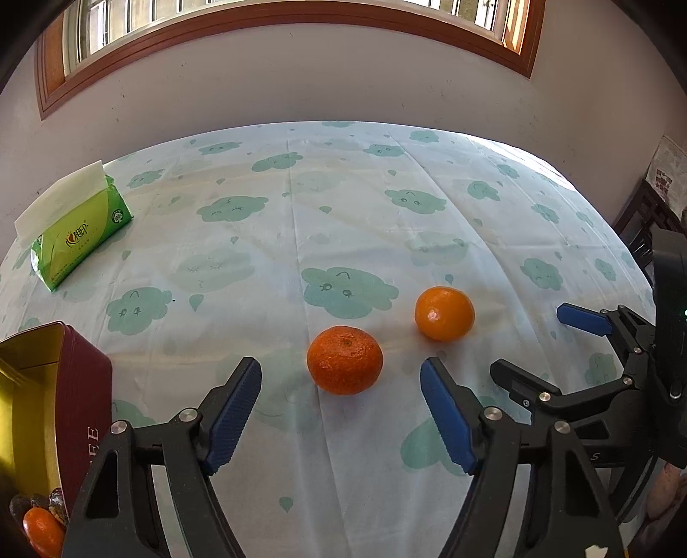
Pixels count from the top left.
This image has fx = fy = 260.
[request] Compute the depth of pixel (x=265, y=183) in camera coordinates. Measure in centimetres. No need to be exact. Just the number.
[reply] 26
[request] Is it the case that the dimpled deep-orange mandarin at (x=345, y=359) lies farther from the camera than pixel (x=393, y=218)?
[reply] no
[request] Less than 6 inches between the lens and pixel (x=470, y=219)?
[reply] no
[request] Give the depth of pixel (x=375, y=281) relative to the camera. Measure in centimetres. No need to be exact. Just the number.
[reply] 19
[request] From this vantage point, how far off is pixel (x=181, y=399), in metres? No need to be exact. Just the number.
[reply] 0.13
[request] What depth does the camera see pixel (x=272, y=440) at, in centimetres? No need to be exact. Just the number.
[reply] 12
